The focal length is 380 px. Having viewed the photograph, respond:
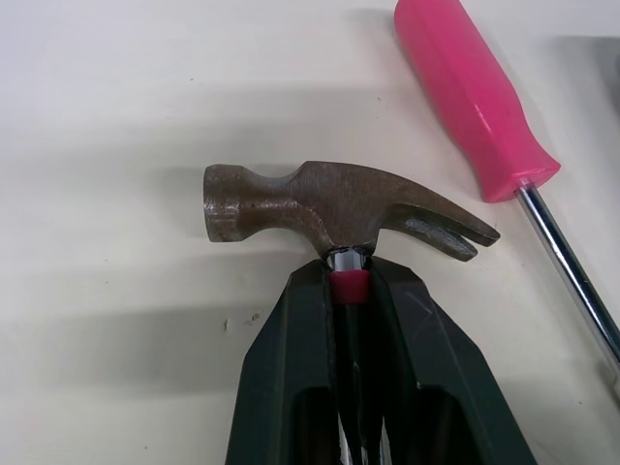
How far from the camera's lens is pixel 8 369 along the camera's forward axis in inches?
3.69

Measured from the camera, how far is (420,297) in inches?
2.91

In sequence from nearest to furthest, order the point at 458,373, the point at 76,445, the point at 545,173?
the point at 458,373, the point at 76,445, the point at 545,173

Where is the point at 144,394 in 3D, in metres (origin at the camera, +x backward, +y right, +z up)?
(-0.093, -0.042, -0.040)

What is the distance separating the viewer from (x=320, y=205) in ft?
0.301

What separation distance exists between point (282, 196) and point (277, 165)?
3.4cm

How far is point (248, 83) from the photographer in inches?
5.42

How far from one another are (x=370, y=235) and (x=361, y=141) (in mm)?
48

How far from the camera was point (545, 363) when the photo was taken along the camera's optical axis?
10.4 cm

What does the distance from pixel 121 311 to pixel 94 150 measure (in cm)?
5.5

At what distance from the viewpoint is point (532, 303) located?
11.1cm

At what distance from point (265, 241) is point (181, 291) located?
27 millimetres

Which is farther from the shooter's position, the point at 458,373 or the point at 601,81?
the point at 601,81

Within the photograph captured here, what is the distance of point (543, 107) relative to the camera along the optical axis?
0.139 m

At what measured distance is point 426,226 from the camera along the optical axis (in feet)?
0.339

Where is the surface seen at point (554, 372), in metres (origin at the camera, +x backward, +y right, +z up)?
(-0.103, 0.066, -0.038)

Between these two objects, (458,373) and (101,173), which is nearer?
(458,373)

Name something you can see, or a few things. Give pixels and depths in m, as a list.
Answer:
- hammer (320,204): 0.092 m
